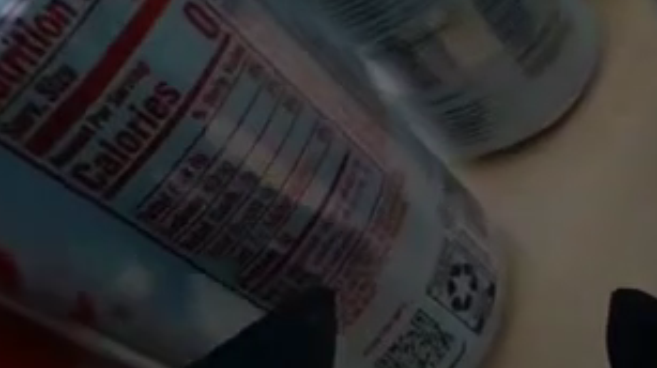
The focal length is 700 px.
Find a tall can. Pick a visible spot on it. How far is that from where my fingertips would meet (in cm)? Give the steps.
Where the fingertips would meet: at (480, 325), depth ≈ 11.0 cm
Tall can: at (28, 78), depth ≈ 7.7 cm
Forward = object depth - fingertip depth = 7.7 - 11.0 = -3.3 cm
Right of the fingertips ≈ -5.3 cm
Down from the fingertips ≈ -3.3 cm
Distance = √(forward² + right² + down²) = √((-3.3)² + (-5.3)² + (-3.3)²) = 7.1 cm
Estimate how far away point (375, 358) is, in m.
0.12
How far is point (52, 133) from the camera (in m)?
0.08
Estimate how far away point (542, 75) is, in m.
0.15
